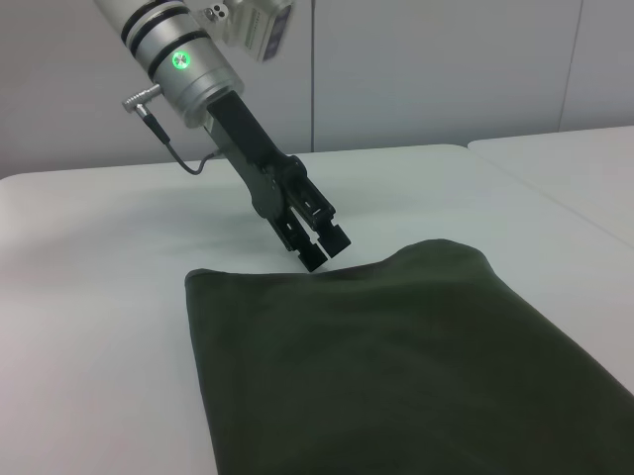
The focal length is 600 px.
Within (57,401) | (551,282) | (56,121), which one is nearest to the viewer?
(57,401)

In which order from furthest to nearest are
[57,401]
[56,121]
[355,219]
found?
[56,121] → [355,219] → [57,401]

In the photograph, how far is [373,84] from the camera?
0.844 meters

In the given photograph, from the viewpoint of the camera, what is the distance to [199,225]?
608 mm

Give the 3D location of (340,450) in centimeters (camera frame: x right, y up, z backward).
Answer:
(0.9, -11.3, -32.2)

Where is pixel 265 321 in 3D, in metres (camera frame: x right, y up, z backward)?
(-0.041, -0.059, -0.432)

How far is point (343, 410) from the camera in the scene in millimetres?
352

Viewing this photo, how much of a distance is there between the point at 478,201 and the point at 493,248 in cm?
12.1

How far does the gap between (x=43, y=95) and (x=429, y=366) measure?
0.610 metres

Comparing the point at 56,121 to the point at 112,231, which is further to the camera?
the point at 56,121

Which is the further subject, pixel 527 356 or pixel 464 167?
pixel 464 167

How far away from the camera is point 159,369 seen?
0.402m

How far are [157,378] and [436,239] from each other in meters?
0.280

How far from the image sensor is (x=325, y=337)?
0.416 metres

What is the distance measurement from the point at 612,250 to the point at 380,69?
0.419 m

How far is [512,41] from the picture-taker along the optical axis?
86.7cm

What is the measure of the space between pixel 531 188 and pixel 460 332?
0.339 metres

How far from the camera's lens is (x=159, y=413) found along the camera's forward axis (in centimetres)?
36.4

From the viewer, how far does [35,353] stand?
41.4cm

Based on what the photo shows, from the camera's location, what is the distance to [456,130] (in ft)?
2.974

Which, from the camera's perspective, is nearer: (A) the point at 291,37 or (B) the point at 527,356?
(B) the point at 527,356

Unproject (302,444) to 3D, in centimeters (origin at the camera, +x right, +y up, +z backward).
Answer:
(-1.1, -11.1, -32.6)

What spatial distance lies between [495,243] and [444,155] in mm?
271
